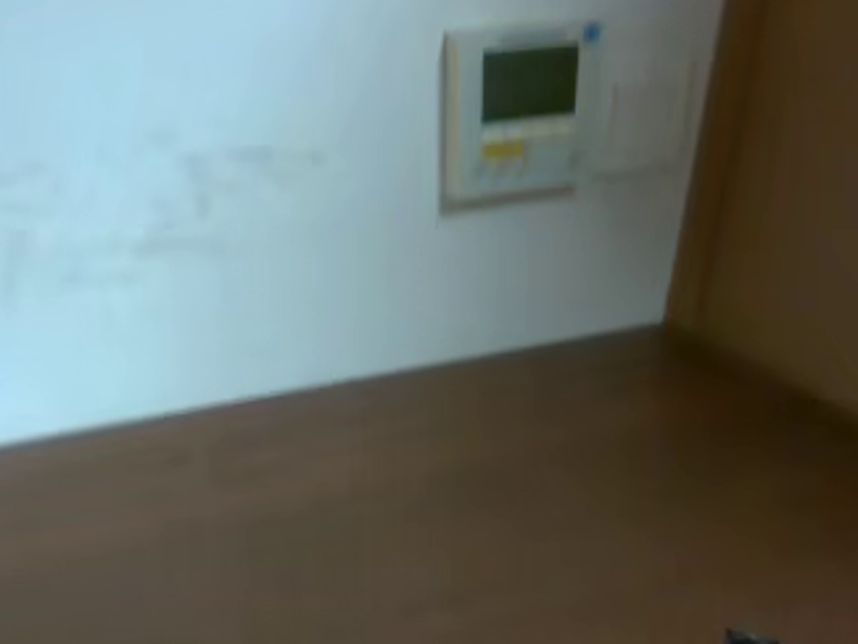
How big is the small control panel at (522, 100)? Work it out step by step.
Actual size ~ 12.3 cm
Endpoints: (522, 27), (522, 193)
Size in the image = 193 - 27 = 166 px
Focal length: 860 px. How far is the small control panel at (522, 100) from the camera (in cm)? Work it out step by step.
Depth = focal length * actual size / size in the image = 860 * 12.3 / 166 = 63.7 cm
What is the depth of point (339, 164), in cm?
62.7
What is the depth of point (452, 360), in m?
0.73
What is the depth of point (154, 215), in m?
0.60
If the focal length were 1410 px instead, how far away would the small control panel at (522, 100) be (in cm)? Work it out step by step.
Depth = focal length * actual size / size in the image = 1410 * 12.3 / 166 = 104.5 cm
